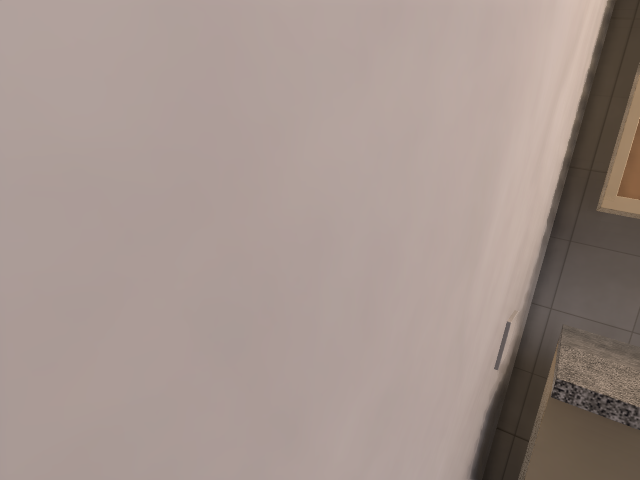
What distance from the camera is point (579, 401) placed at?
3.491 feet

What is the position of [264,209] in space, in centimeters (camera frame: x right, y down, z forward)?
(-1.7, -0.9, 13.7)

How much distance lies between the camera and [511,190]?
23.24 inches

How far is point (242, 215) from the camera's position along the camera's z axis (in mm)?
129

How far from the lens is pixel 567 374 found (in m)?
1.13

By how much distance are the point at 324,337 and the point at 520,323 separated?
5.356ft

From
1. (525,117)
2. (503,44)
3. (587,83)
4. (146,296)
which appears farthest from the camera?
(587,83)

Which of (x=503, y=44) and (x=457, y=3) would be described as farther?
(x=503, y=44)

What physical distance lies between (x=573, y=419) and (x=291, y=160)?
4.244ft

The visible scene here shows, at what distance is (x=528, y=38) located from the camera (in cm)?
43.4

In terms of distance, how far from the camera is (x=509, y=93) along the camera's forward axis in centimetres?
42.0

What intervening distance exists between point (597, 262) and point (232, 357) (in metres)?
2.11

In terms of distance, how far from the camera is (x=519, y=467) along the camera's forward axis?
2065 millimetres

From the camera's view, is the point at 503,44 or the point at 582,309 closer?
the point at 503,44

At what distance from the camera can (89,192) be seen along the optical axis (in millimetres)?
87

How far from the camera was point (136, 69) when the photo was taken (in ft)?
0.29

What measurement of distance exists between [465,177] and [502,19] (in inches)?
4.47

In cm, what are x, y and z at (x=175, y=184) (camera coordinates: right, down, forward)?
(-3.3, -1.3, 10.5)

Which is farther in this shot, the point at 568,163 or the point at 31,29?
the point at 568,163

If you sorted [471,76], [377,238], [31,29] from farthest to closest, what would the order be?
[471,76] → [377,238] → [31,29]

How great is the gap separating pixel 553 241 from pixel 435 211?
6.266 ft

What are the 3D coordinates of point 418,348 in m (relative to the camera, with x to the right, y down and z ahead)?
(0.076, 0.084, 0.357)

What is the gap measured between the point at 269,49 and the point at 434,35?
0.13 meters
